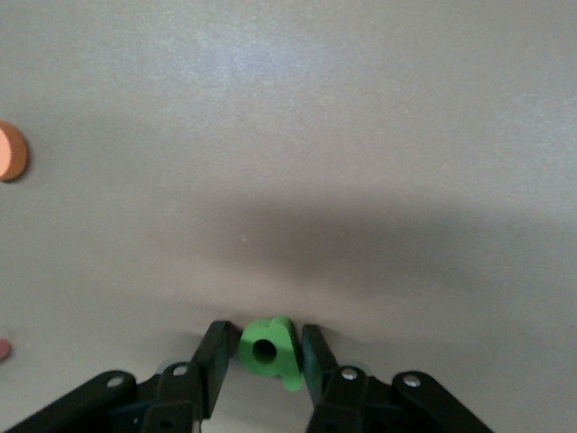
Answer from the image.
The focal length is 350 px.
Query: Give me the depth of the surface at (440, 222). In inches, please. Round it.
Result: 6
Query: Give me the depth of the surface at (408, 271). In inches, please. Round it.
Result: 6
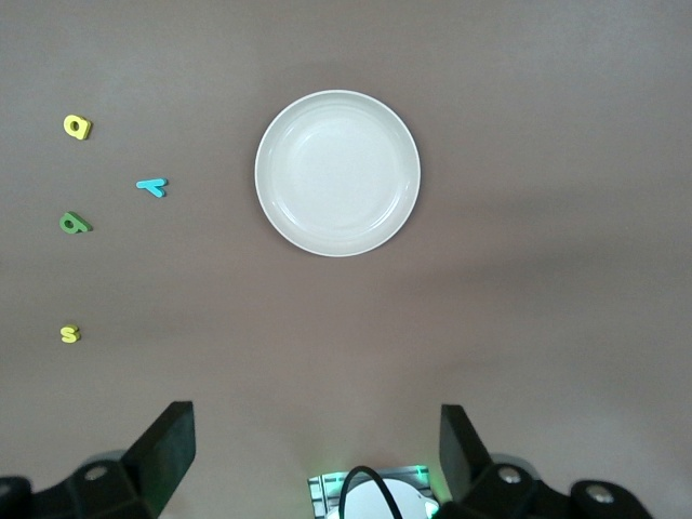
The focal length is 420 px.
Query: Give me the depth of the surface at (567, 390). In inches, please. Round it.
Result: 25
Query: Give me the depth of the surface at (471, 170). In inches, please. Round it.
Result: 21
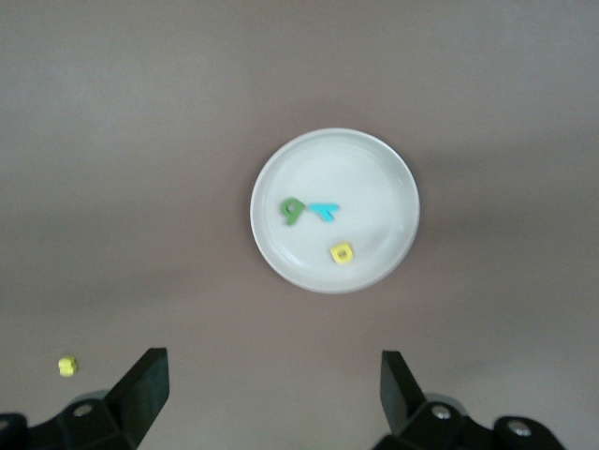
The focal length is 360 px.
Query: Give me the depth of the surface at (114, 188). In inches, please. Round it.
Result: 17
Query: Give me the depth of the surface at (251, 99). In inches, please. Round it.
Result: 16
